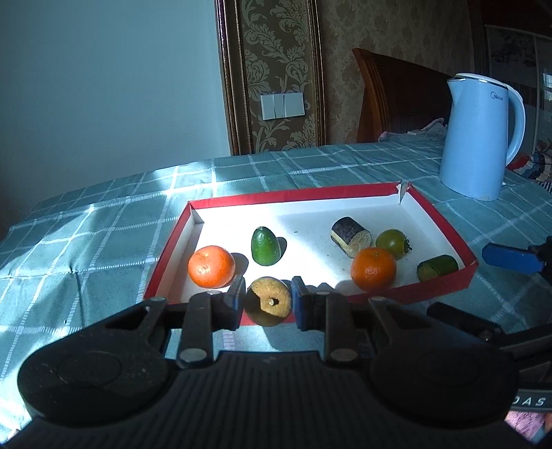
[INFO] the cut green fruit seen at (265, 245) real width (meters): 0.030
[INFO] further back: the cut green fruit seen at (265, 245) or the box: box
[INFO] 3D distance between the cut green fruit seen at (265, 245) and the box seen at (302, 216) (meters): 0.108
